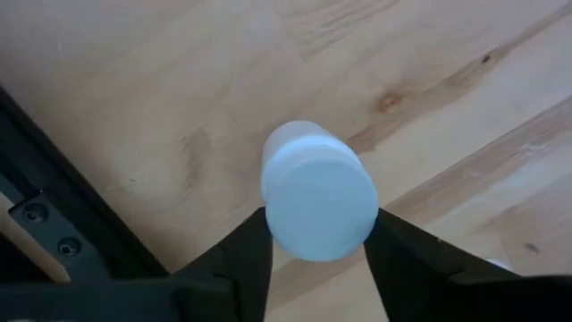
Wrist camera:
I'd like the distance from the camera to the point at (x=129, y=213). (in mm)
154 mm
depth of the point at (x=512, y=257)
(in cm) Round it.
19 cm
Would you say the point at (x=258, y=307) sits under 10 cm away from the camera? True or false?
True
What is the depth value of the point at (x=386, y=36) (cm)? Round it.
14 cm
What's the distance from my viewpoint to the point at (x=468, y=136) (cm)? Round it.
16 cm
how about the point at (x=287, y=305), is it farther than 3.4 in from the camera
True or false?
True
